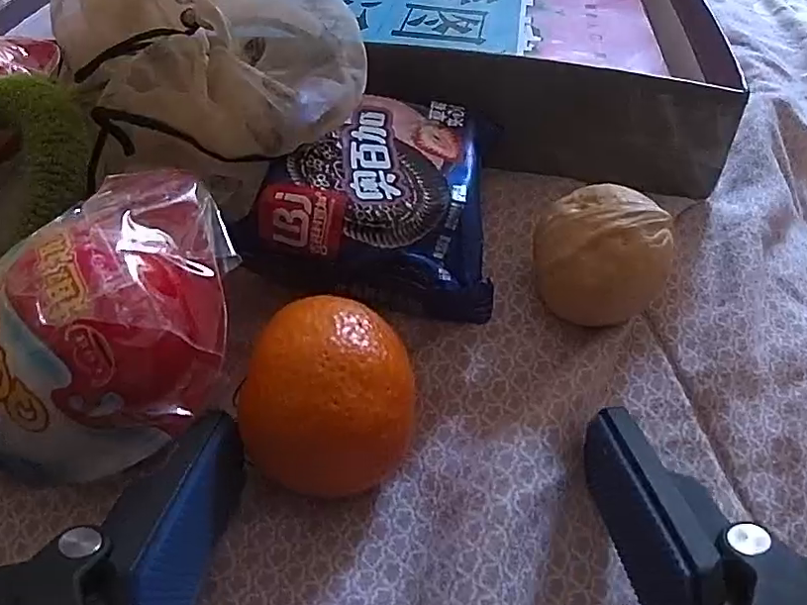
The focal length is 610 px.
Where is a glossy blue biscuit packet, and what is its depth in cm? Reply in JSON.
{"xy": [379, 200], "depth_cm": 13.5}
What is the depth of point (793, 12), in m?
0.28
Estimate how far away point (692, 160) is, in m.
0.17
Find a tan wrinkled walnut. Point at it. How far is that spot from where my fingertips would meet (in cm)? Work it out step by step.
Where the fingertips would meet: at (422, 427), depth ≈ 12.9 cm
Tan wrinkled walnut: at (602, 253), depth ≈ 12.7 cm
Forward = object depth − fingertip depth = 12.7 − 12.9 = -0.2 cm
Right of the fingertips ≈ 3.9 cm
Down from the fingertips ≈ -3.8 cm
Total distance = √(forward² + right² + down²) = √((-0.2)² + 3.9² + (-3.8)²) = 5.4 cm
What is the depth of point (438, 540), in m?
0.11
